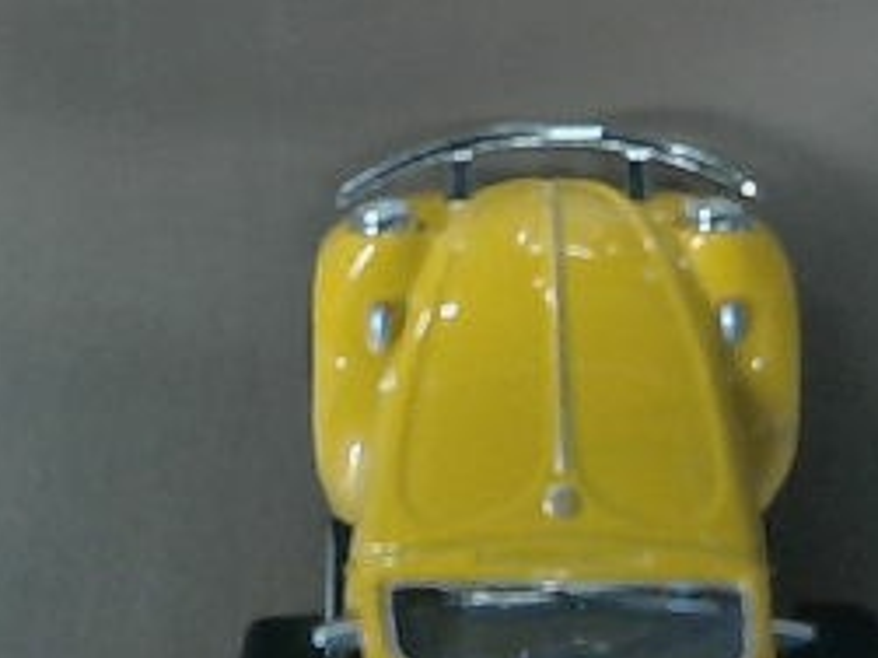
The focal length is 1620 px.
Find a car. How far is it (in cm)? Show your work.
Location: (554, 316)
Endpoints: (349, 550), (765, 546)
Size in pixels = sqrt((765 - 349)**2 + (550 - 546)**2) = 416 px
True size ~ 3.6 cm
Distance = focal length * true size / size in pixels = 1620 * 3.6 / 416 = 14.0 cm
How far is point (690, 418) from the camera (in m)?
0.146
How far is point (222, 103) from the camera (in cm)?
18.9
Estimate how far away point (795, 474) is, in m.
0.178
